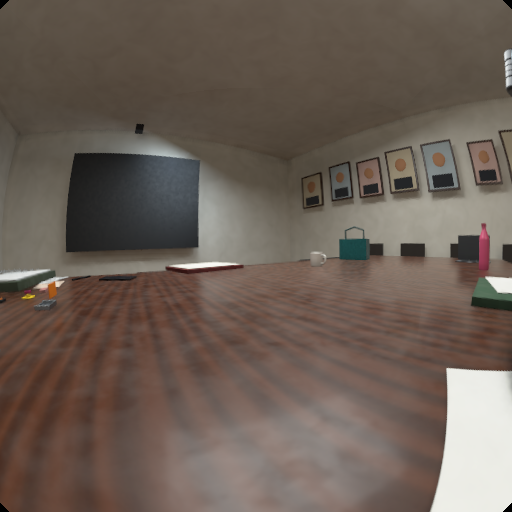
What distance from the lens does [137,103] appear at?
2436mm

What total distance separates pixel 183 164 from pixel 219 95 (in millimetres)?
1497

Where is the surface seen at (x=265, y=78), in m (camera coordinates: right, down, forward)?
(0.132, -2.458, 2.256)

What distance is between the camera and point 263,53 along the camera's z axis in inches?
69.36

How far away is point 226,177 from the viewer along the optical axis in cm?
445.6

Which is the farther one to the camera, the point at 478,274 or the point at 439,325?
the point at 478,274

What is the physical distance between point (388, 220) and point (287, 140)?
2.714m

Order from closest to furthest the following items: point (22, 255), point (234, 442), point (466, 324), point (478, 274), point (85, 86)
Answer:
point (234, 442), point (466, 324), point (478, 274), point (85, 86), point (22, 255)

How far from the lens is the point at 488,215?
1.762 metres

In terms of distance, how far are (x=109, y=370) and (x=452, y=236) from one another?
389.0 centimetres

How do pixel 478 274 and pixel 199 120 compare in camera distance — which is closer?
pixel 478 274

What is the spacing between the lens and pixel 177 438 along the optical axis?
10.2 centimetres

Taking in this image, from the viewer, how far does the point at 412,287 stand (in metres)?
0.530

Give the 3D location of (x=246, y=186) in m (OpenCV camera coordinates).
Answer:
(-0.218, -1.596, 4.748)

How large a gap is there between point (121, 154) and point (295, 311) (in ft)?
13.174

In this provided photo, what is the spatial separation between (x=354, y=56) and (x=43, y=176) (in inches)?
204.94

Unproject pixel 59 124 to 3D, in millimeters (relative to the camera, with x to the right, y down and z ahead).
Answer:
(-3564, -2385, 2168)

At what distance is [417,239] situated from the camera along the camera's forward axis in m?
2.864

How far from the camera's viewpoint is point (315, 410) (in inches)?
5.26

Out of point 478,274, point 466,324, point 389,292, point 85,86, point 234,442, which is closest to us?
point 234,442

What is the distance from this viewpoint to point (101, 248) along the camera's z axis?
289.6 centimetres

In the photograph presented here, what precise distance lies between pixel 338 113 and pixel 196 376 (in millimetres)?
4150

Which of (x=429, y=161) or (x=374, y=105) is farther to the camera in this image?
(x=374, y=105)
